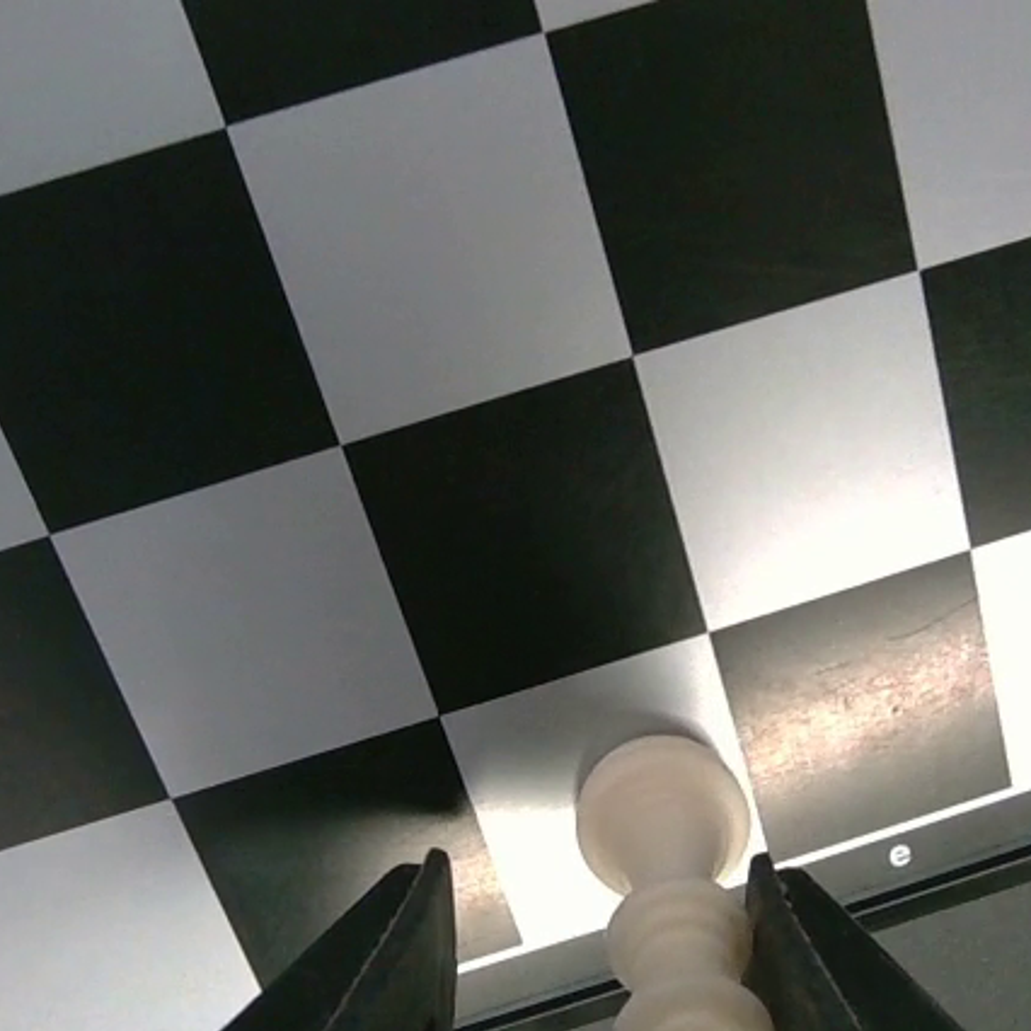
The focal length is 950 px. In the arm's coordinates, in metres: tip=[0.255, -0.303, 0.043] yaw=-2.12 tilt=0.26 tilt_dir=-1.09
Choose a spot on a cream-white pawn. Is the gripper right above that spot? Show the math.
Cream-white pawn: at (659, 804)
Where the gripper would land: (602, 915)
Error right in the image ~ 0.007 m
Error up in the image ~ 0.007 m
Image right, in the arm's axes = (cos(yaw), sin(yaw)) = (cos(-2.12), sin(-2.12)) = (-0.522, -0.853)
Image up, in the arm's axes = (-sin(yaw), cos(yaw)) = (0.853, -0.522)
Move = error right * image right + error up * image up = 0.007 * (-0.522, -0.853) + 0.007 * (0.853, -0.522) = (0.002, -0.010) m
New position = tip + move = (0.255, -0.303) + (0.002, -0.010) = (0.257, -0.313) m
Length of the move = sqrt(0.002**2 + (-0.010)**2) = 0.010 m
Lined up (within 0.02 m)? 0.010 < 0.02, so yes
